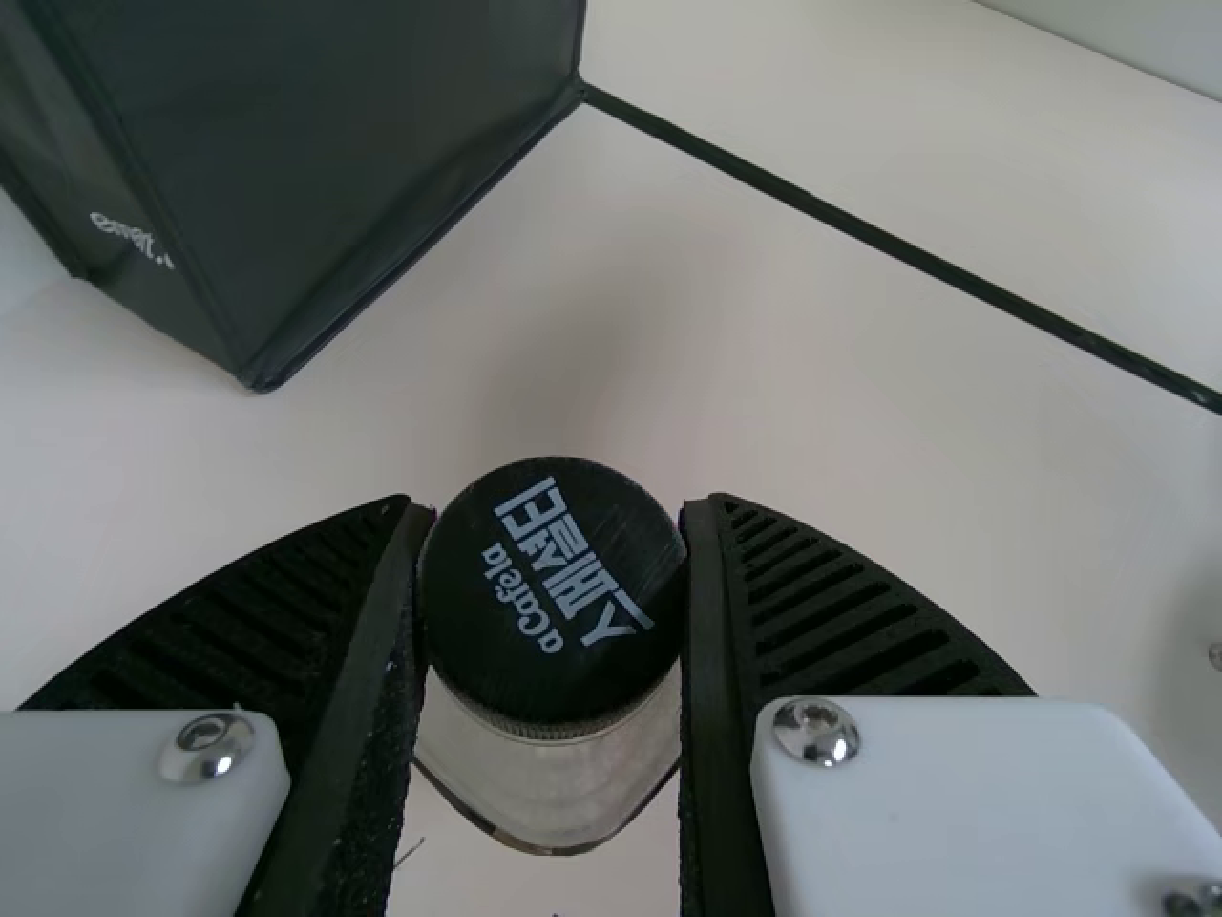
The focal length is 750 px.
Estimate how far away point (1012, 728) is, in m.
0.068
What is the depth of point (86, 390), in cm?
34.6
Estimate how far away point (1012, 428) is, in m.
0.384
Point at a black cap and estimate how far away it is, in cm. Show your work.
Pixel: (554, 574)
Opposite edges: (552, 457), (552, 725)
Span in pixels = 725 - 457 = 268 px
True span ≈ 3.9 cm
Depth = focal length × true span / span in pixels = 750 × 3.9 / 268 = 10.9 cm
